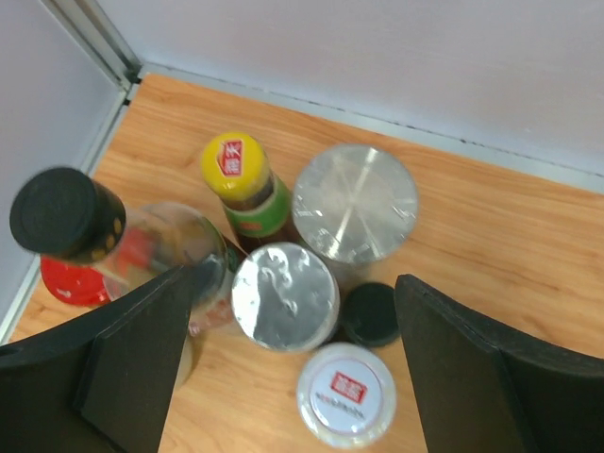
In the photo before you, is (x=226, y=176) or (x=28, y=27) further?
(x=28, y=27)

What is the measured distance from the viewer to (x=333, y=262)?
0.220m

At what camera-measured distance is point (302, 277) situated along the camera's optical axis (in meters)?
0.216

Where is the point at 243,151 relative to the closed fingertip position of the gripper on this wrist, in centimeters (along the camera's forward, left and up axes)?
(4.6, 2.5, 5.6)

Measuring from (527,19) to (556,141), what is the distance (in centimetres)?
14.0

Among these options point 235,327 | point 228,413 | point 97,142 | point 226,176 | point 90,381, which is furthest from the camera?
point 97,142

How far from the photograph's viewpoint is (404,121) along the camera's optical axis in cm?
41.1

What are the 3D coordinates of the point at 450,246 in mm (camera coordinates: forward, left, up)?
(361, -131, -18)

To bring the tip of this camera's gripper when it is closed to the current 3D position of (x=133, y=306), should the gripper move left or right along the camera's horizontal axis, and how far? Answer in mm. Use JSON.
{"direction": "left", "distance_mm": 40}

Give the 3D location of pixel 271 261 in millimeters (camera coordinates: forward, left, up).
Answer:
(220, 17, -19)

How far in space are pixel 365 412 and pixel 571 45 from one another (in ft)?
0.866

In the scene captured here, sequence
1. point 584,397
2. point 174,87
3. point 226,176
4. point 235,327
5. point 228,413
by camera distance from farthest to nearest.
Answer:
point 174,87
point 228,413
point 235,327
point 226,176
point 584,397

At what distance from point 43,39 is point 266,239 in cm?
32.1

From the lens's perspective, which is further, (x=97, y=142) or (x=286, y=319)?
(x=97, y=142)

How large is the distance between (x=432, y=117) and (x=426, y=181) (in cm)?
6.3

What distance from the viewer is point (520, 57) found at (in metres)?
0.284

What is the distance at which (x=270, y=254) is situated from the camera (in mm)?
222

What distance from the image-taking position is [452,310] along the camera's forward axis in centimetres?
10.5

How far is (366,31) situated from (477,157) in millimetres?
167

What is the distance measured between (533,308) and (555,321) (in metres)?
0.019

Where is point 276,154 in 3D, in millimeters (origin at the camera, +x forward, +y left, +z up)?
(405, 26, 72)

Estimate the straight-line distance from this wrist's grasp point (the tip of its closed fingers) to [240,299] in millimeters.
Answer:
77

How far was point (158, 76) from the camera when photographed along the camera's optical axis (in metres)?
0.448

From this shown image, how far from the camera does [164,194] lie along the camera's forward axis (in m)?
0.406

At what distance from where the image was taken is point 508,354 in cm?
7.7

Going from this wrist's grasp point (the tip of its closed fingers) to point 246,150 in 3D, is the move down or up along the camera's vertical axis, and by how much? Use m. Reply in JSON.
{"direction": "up", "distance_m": 0.056}

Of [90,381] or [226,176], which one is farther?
[226,176]
